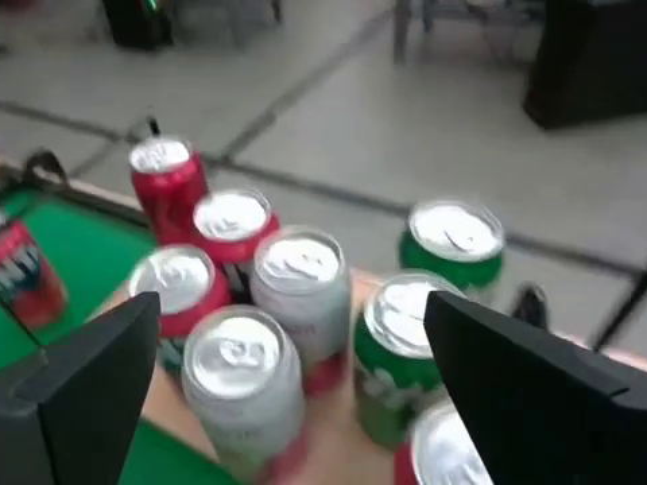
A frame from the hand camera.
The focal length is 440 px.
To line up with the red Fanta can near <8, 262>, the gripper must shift left.
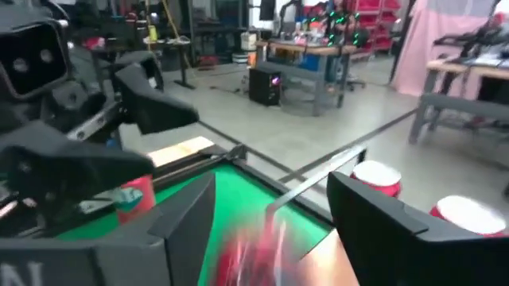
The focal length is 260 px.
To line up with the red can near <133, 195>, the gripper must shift left.
